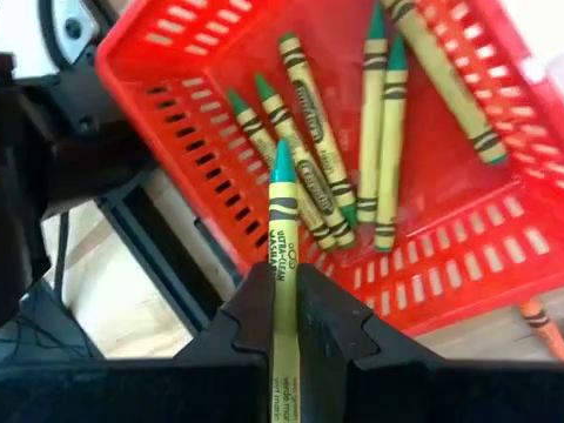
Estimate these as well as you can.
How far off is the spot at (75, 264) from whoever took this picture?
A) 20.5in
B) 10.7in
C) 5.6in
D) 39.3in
B)
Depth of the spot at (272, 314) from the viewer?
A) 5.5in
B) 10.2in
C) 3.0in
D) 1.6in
C)
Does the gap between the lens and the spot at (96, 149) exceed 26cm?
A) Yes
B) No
B)
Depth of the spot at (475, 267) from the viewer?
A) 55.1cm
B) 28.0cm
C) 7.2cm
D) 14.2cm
D)
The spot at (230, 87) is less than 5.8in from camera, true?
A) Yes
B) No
B)
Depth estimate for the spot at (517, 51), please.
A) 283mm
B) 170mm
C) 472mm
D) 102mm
D)
